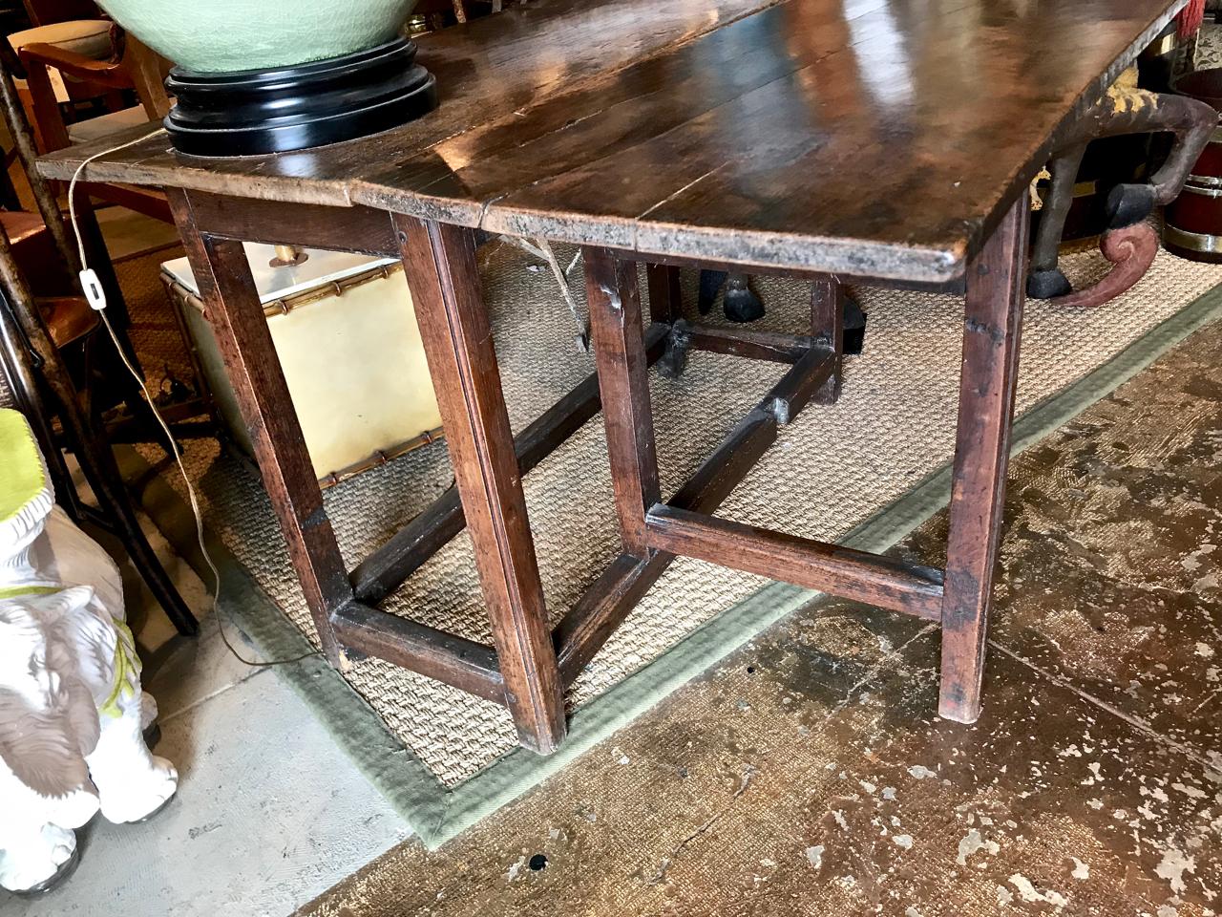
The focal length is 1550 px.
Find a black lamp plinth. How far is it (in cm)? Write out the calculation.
Location: (300, 101)
Opposite edges: (165, 123), (434, 82)
Size in pixels = √((434 - 165)² + (123 - 82)²) = 272 px
Real size ≈ 31.0 cm
Depth = focal length × real size / size in pixels = 1550 × 31.0 / 272 = 176.7 cm
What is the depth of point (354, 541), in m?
2.617
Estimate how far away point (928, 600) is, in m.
2.009
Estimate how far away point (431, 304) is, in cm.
175.5
